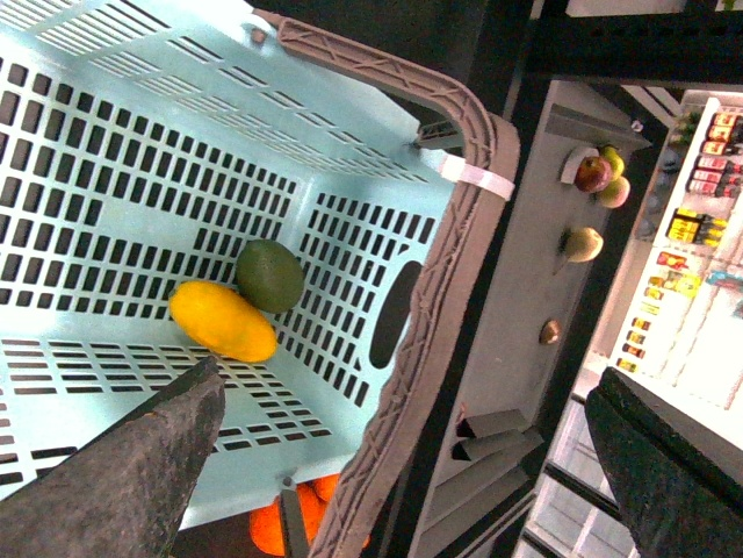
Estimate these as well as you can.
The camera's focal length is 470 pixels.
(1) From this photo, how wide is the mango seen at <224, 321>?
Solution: 5.6 cm
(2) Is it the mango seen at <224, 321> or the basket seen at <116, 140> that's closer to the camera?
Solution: the basket
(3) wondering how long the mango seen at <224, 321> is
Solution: 11.2 cm
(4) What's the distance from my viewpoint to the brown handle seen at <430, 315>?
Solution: 21.3 cm
